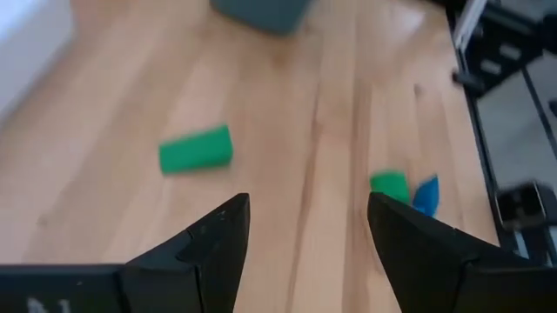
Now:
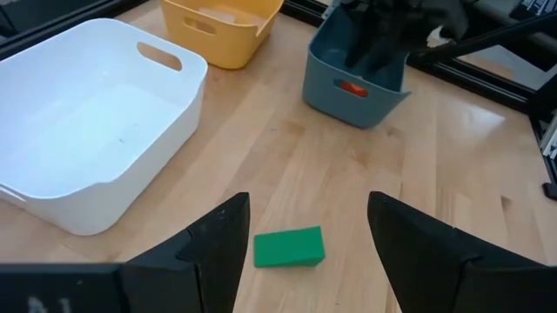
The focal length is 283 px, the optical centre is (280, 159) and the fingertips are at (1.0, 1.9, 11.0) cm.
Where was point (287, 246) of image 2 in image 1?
[195, 148]
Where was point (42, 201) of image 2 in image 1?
out of view
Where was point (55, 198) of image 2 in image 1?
out of view
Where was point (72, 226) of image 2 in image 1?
out of view
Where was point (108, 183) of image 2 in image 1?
out of view
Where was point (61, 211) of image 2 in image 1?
out of view
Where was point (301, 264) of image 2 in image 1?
[213, 164]
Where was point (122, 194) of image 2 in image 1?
out of view
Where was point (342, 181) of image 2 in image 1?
[255, 81]
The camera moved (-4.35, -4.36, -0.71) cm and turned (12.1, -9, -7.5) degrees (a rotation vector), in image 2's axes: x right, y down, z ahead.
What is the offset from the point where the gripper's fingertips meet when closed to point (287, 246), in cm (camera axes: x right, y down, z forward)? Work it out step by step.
In image 1: (195, 148)
Lens distortion: small
With the camera's turn undone = (195, 148) rotated by (-12.1, 9, 7.5) degrees = (239, 200)
Disparity in x = 239 - 287 = -48 px
Pixels from centre = 239 - 280 = -41 px
Depth = (focal length · move right - pixels from centre · move ahead) / disparity = (283 · (-4.35) - (-41) · (-0.71)) / (-48) = (-1231.05 - 29.11) / (-48) = -1260.16 / (-48) = 26.3 cm
Right of the camera = (x - centre x) · depth / focal length = (287 - 280) · 26.3 / 283 = 0.7 cm
Down from the camera = (y - centre y) · depth / focal length = (246 - 159) · 26.3 / 283 = 8.1 cm
From the fingertips = (right, down, depth) - fingertips = (0.7, 8.1, 26.3) - (1.0, 1.9, 11.0) = (-0.3, 6.2, 15.3) cm
Would the fingertips close on that exact spot? no
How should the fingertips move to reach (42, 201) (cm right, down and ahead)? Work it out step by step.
In image 1: out of view, so can't triangulate
Depth ≈ 17.5 cm
Right of the camera ≈ -15.0 cm
Down from the camera ≈ 2.6 cm
From the fingertips = (right, down, depth) - fingertips = (-15.0, 2.6, 17.5) - (1.0, 1.9, 11.0) = (-16.0, 0.7, 6.5) cm
Would the fingertips close on that exact spot? no
